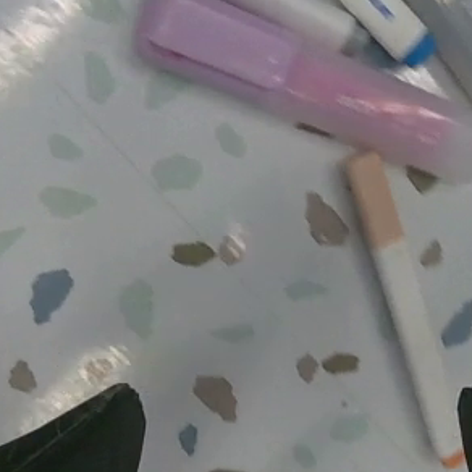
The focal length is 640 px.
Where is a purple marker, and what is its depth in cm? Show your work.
Pixel: (191, 34)
Edge pixels: (299, 121), (330, 52)
Apparent size = √((330 - 299)² + (121 - 52)²) = 76 px
Physical size ≈ 2.3 cm
Depth = focal length · physical size / apparent size = 640 · 2.3 / 76 = 19.4 cm
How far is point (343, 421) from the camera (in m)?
0.241
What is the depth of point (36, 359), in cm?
21.0
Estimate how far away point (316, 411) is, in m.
0.238
